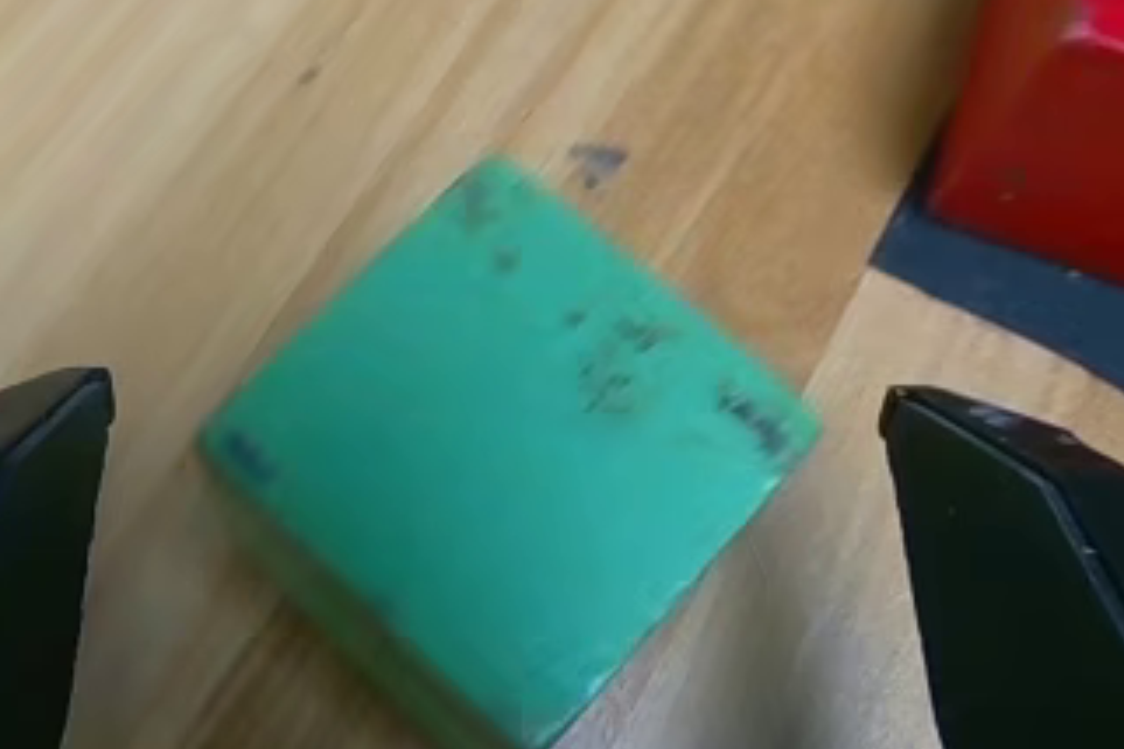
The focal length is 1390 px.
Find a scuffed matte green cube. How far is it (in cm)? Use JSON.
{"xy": [509, 456], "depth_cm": 11.9}
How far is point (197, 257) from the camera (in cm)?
17.0
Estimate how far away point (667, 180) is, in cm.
17.5
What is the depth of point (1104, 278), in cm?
16.8
